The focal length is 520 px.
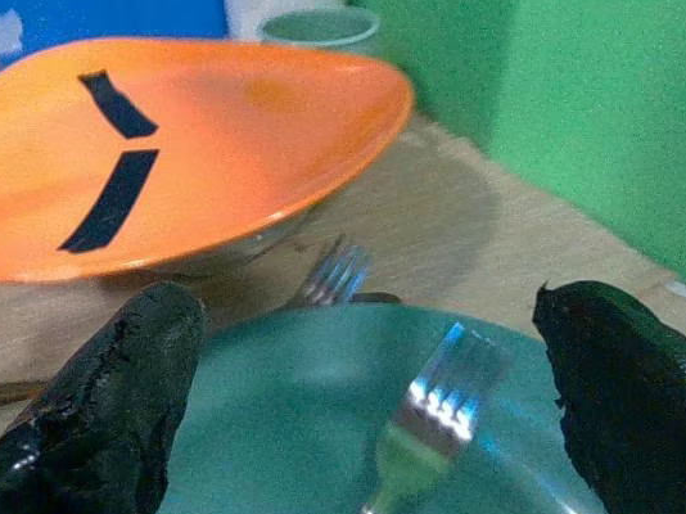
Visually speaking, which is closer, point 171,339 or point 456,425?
point 171,339

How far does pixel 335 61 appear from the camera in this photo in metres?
0.288

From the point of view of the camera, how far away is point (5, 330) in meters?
0.240

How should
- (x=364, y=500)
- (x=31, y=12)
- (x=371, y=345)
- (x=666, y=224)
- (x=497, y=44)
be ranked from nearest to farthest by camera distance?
(x=364, y=500)
(x=371, y=345)
(x=666, y=224)
(x=497, y=44)
(x=31, y=12)

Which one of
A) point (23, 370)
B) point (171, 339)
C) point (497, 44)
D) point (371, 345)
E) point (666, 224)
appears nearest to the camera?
point (171, 339)

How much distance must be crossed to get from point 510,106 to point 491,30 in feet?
0.150

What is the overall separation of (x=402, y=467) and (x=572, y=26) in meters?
0.227

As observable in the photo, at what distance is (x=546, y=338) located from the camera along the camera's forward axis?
99mm

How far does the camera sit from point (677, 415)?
0.216 feet

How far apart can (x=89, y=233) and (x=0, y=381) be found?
8.4cm

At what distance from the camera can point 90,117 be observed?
0.892 ft

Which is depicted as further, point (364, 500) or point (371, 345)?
point (371, 345)

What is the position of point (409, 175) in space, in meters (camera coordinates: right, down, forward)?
(0.042, -0.052, 0.330)

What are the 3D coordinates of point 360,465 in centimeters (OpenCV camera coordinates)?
(0.6, 7.0, 17.4)

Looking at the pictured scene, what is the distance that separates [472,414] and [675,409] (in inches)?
4.50

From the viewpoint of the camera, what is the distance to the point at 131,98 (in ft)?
0.941

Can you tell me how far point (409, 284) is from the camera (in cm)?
25.1

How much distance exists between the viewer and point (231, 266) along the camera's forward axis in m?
0.267

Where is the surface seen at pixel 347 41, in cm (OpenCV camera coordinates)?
(0.3, -13.1, 31.4)

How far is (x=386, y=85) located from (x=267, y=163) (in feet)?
0.249

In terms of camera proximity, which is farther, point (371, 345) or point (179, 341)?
point (371, 345)

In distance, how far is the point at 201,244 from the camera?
16.5 centimetres

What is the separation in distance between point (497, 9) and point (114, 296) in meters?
0.263
